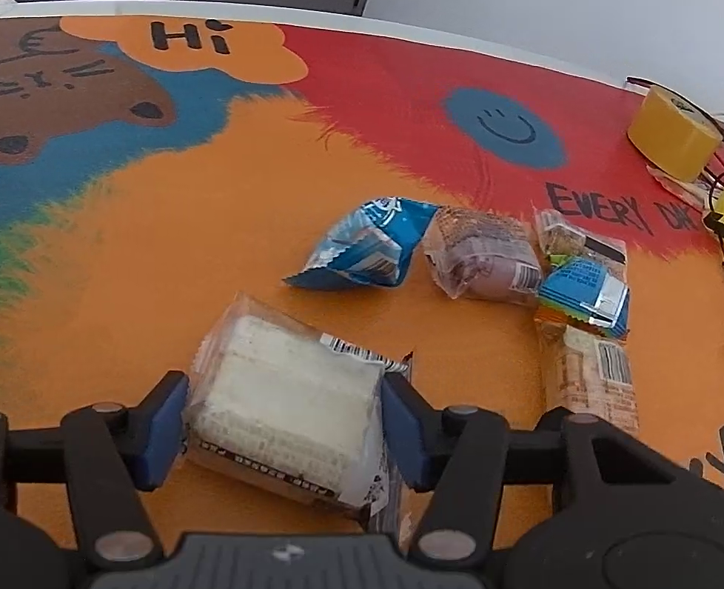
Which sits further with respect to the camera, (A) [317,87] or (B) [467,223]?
(A) [317,87]

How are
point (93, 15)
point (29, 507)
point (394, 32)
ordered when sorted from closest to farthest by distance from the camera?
point (29, 507), point (93, 15), point (394, 32)

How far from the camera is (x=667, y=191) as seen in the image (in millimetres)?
386

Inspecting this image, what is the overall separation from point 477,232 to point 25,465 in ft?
0.63

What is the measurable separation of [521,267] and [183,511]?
0.16m

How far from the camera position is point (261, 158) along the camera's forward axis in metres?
0.25

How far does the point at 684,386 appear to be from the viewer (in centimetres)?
25.1

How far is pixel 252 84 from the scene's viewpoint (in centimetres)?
29.0

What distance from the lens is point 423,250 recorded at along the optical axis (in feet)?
0.76

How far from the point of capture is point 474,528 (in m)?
0.07

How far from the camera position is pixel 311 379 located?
0.14 metres

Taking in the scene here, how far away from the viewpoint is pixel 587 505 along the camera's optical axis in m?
0.07

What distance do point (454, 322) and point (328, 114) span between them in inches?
5.53

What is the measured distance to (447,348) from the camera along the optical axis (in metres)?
0.22

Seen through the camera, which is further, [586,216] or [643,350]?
[586,216]

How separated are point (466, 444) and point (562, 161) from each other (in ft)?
0.99

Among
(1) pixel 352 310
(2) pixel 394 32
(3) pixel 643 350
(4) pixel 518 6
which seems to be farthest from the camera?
(4) pixel 518 6

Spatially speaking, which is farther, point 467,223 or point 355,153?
point 355,153

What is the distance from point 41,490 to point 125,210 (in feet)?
0.39

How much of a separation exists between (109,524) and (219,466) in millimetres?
72

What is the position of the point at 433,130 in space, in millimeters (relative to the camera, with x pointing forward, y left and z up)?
(316, -44, 96)

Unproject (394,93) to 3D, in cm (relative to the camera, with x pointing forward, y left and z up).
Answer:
(33.2, -2.3, 12.5)

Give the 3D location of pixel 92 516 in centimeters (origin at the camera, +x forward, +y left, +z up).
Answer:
(6.3, 3.5, -3.0)
